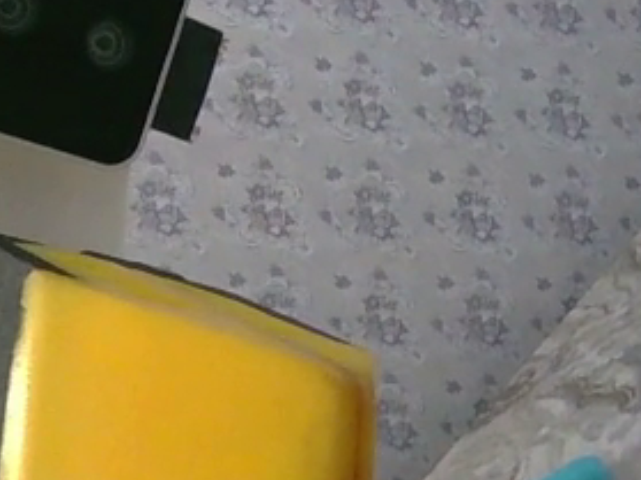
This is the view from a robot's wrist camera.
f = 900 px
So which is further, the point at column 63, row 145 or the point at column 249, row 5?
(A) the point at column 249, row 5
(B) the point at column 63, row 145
(A) the point at column 249, row 5
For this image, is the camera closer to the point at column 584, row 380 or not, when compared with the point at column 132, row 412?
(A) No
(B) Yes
(A) No
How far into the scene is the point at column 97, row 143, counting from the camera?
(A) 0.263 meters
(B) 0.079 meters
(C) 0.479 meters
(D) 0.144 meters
(D) 0.144 meters
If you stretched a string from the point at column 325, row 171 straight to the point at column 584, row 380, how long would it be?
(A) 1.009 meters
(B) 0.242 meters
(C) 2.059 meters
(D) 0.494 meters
(B) 0.242 meters
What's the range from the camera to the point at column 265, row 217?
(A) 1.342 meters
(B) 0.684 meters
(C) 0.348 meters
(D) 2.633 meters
(B) 0.684 meters
